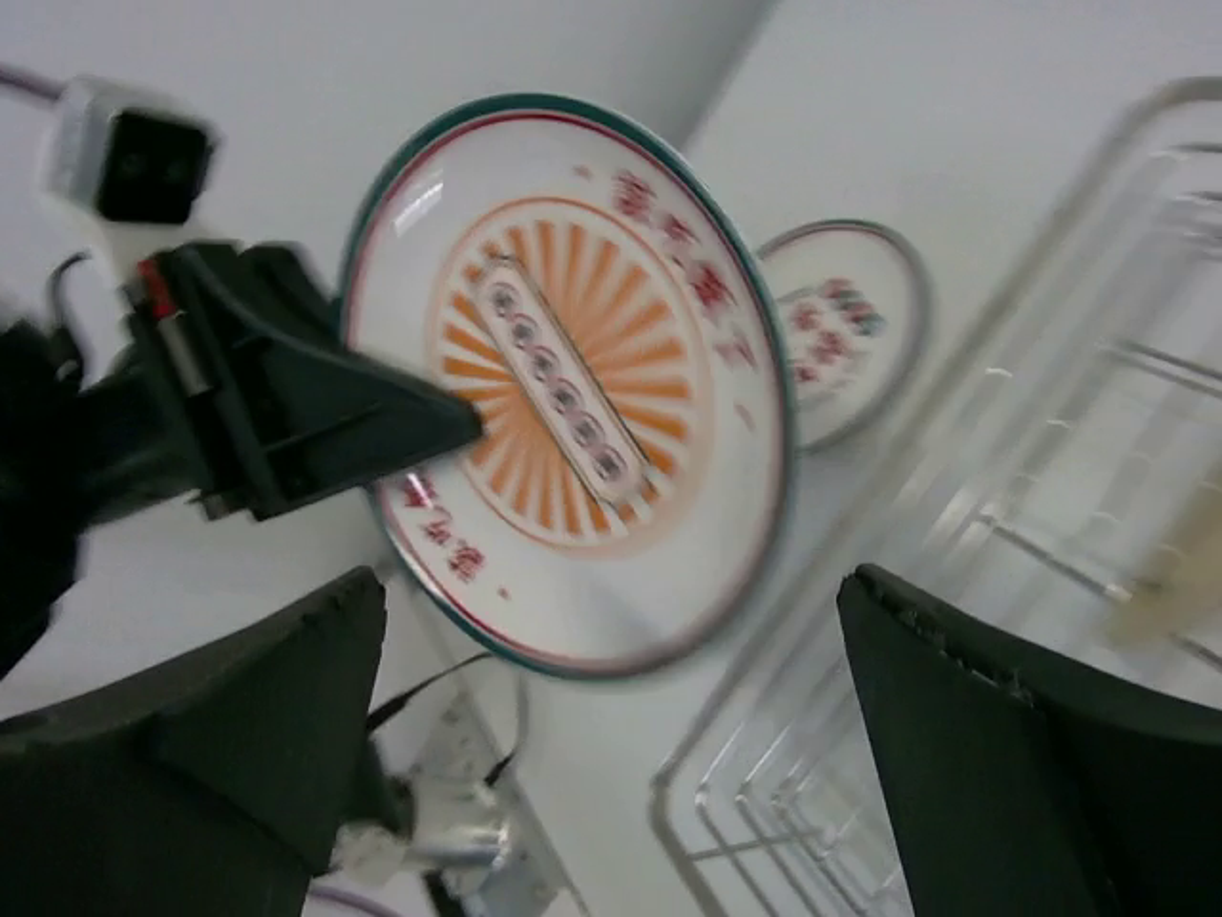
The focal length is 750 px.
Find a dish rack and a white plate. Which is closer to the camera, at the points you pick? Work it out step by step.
Dish rack: at (1028, 495), depth ≈ 38.9 cm
White plate: at (541, 262), depth ≈ 22.4 cm
Depths: 22.4 < 38.9
Answer: white plate
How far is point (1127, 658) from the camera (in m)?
0.336
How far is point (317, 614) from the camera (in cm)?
11.6
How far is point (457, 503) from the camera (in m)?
0.264
